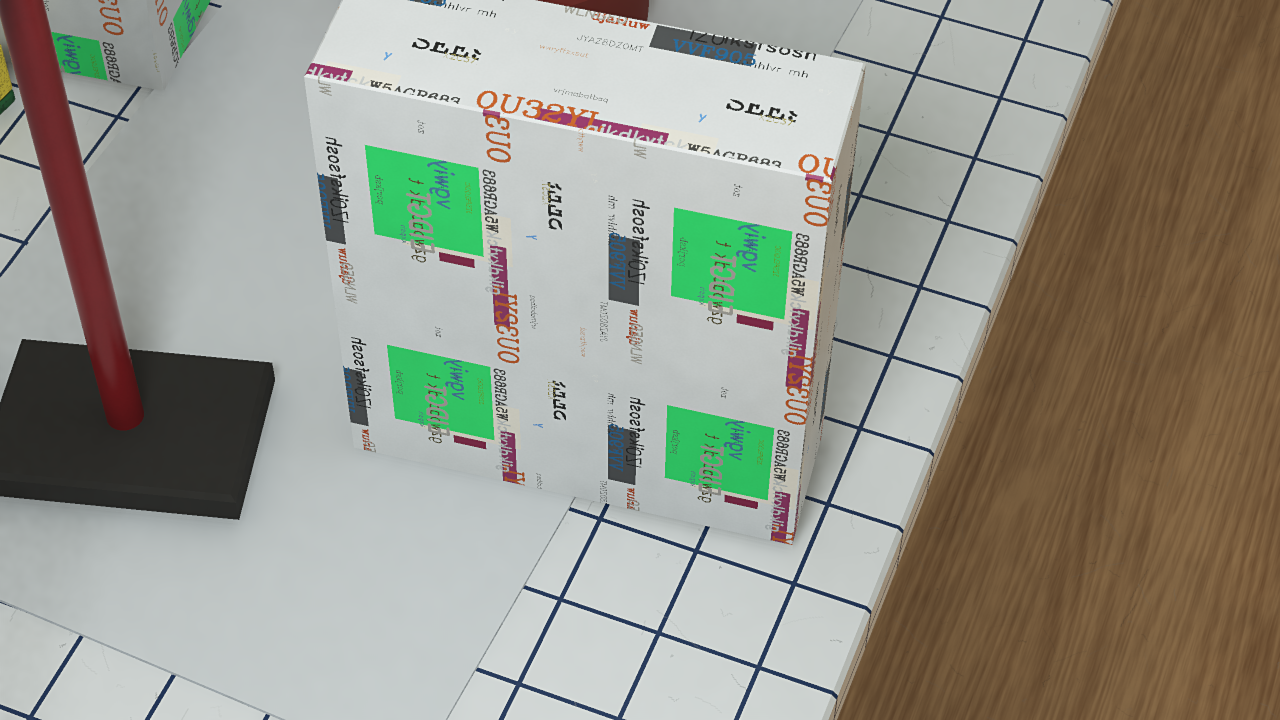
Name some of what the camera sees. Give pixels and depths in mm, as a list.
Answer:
- box (586, 250): 802 mm

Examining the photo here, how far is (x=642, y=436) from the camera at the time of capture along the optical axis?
2.867 ft

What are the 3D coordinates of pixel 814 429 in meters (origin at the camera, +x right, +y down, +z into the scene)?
(0.064, 0.025, 0.890)

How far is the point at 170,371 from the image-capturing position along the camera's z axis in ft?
3.055

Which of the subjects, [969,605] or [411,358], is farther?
[969,605]

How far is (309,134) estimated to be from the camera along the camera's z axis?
103.0cm

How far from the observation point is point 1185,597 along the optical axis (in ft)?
5.693

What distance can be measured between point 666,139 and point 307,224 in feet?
0.927

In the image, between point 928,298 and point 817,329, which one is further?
point 928,298

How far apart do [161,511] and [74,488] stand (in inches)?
1.29

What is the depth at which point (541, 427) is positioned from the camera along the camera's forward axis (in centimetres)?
88.6

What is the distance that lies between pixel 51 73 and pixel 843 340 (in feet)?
1.120

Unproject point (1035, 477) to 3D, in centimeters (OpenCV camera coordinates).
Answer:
(29.2, 8.7, 179.9)

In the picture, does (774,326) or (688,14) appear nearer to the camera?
(774,326)

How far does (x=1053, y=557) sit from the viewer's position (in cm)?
175.5

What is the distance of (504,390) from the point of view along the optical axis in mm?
874

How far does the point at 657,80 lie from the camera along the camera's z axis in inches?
30.39

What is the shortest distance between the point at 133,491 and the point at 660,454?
19.6cm
